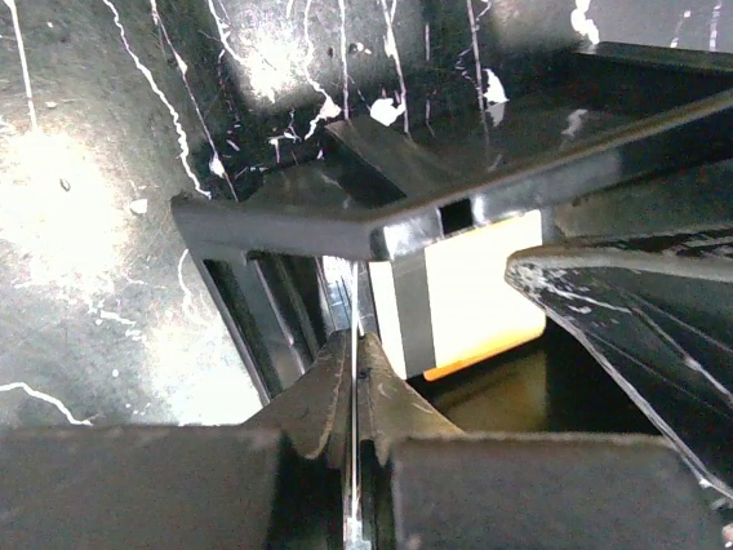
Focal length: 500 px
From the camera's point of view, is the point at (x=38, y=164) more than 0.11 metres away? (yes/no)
yes
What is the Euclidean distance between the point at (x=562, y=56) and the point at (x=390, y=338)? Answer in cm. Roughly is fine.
around 12 centimetres
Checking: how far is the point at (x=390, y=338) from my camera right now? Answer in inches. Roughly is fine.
around 7 inches
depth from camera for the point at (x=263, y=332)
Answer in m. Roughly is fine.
around 0.14 metres
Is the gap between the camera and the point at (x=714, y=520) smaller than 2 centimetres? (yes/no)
no
